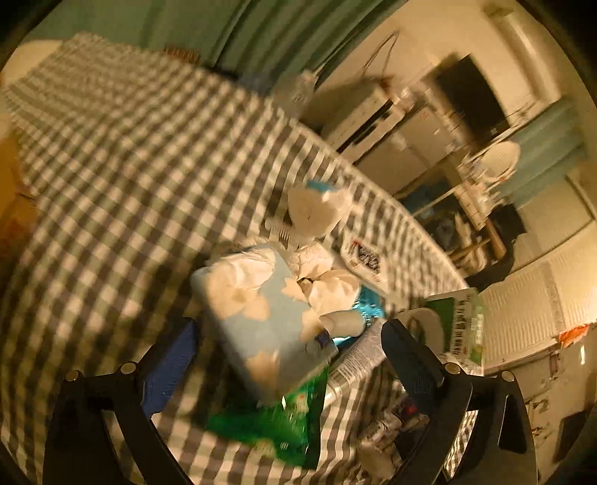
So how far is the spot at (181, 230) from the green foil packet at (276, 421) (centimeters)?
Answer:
13.0 cm
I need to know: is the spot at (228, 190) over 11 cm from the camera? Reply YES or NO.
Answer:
YES
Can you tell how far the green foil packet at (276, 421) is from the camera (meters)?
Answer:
0.098 m
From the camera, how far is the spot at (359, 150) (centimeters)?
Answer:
136.7 cm
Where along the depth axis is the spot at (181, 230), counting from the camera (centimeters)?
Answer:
14.0 cm
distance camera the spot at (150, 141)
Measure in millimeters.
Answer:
143 mm
